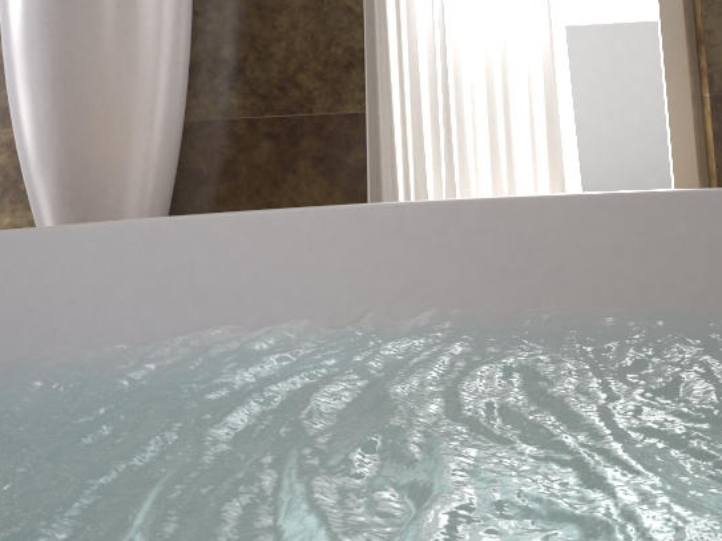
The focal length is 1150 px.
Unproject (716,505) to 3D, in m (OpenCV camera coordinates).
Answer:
(0.20, 0.13, 0.69)

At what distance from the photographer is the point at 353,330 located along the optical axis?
130cm

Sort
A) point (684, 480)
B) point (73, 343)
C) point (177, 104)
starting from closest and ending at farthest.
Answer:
point (684, 480) → point (73, 343) → point (177, 104)

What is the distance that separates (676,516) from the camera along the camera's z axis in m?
0.66

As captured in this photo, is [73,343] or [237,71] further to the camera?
[237,71]

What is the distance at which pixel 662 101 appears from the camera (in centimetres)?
523

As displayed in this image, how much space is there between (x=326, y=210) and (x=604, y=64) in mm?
4050

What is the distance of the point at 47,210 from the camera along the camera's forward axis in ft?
8.57

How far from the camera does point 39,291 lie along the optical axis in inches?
50.7

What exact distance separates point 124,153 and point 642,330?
159 centimetres

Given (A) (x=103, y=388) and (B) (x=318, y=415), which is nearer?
(B) (x=318, y=415)

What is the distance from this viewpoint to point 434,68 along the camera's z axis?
276cm

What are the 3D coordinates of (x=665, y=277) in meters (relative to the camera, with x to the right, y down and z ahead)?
(0.36, 0.01, 1.40)

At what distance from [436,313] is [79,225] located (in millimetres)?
422

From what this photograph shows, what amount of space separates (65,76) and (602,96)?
3.30 metres

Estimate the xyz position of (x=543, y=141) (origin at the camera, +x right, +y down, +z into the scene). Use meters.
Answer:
(0.44, -0.30, 2.79)

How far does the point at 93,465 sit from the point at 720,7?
2281 millimetres

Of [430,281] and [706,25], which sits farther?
[706,25]

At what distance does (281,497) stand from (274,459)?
8 centimetres

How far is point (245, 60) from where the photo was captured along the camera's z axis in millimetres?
2871

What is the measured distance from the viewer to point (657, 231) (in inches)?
56.3

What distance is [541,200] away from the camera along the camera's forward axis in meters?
1.48

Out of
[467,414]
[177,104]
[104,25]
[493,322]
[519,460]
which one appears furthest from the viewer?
[177,104]
